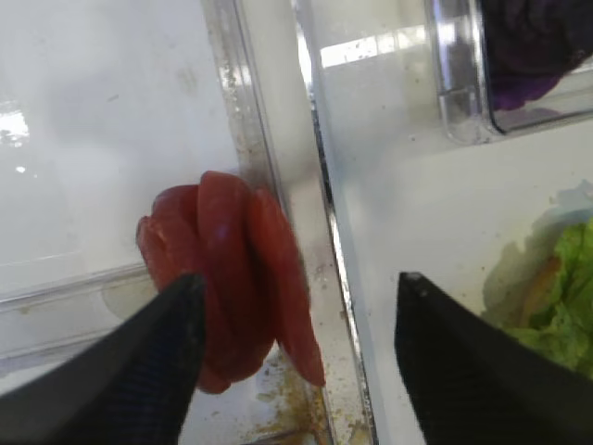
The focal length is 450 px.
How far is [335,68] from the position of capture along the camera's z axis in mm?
202

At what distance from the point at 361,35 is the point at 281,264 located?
110 mm

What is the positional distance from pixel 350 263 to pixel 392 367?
0.058 metres

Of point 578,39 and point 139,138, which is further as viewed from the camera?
point 139,138

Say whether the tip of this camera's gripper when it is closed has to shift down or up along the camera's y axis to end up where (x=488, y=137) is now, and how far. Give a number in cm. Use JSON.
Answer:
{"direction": "up", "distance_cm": 5.0}

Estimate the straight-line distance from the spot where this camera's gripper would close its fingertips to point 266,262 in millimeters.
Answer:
44

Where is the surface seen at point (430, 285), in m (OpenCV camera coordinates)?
(0.032, 0.020, 0.109)

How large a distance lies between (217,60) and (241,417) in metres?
0.173

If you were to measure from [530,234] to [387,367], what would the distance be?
9.5 cm

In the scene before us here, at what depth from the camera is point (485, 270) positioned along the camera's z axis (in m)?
0.221

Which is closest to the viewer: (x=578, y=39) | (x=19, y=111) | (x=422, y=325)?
(x=422, y=325)

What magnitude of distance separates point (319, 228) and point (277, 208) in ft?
0.173

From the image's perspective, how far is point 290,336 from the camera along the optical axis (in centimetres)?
15.9

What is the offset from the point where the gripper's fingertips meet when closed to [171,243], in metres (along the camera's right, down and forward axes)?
(-0.045, -0.013, 0.039)

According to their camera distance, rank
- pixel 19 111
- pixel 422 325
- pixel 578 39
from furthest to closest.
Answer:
pixel 19 111, pixel 578 39, pixel 422 325

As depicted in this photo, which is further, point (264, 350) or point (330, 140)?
point (330, 140)

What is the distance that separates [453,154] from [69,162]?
0.174 metres

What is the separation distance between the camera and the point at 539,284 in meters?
0.212

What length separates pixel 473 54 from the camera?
0.515 feet

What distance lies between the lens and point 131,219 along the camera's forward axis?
21.0cm

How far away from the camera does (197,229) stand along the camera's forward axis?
6.42 inches

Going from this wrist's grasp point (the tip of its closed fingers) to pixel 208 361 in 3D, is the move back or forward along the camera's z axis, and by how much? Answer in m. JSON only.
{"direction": "forward", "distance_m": 0.041}

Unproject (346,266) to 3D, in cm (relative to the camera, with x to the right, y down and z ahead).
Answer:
(2.4, 3.1, 21.7)

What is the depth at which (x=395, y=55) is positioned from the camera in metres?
0.202

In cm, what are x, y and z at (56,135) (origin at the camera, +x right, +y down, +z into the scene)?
(-10.7, -2.9, 20.3)

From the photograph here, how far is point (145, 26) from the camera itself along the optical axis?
198 millimetres

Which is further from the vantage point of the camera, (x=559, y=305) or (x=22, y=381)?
(x=22, y=381)
